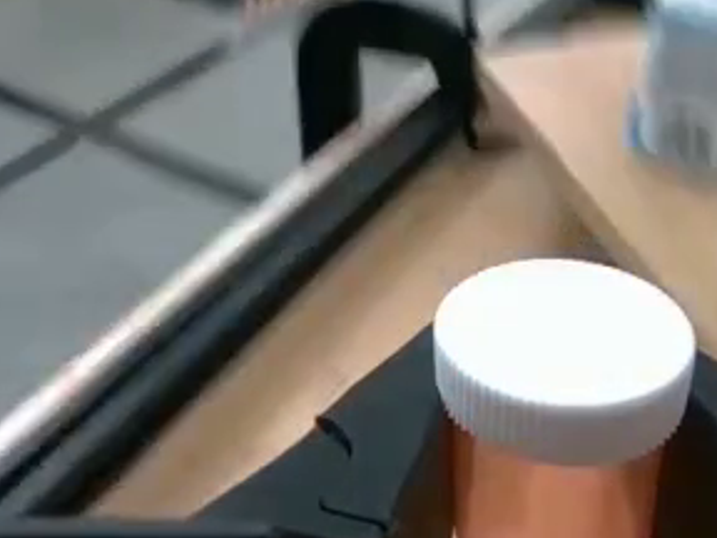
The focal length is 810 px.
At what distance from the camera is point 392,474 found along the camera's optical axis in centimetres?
6.6

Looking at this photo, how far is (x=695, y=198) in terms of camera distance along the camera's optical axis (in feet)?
0.817

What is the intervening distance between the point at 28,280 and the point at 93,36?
95.5 cm

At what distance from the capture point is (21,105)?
6.530 ft

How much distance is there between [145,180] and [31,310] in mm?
384

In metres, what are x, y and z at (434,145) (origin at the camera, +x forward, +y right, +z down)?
(0.351, 0.034, -0.054)

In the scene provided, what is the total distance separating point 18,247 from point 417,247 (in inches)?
57.24

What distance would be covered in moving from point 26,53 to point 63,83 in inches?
7.90

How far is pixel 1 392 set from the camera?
1.356 metres

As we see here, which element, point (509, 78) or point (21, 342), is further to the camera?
point (21, 342)

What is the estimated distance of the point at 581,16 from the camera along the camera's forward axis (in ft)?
1.453

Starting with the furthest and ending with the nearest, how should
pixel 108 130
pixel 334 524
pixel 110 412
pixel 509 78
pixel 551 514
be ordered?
pixel 108 130
pixel 509 78
pixel 110 412
pixel 551 514
pixel 334 524

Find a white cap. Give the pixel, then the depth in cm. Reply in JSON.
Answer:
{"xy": [563, 359], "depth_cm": 8.0}

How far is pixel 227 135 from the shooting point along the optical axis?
1.867 m

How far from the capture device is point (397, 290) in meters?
0.295

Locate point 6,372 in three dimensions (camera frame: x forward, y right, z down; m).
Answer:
(1.386, -0.550, 0.161)

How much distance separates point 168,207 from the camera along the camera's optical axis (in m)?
1.681

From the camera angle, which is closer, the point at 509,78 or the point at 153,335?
the point at 153,335
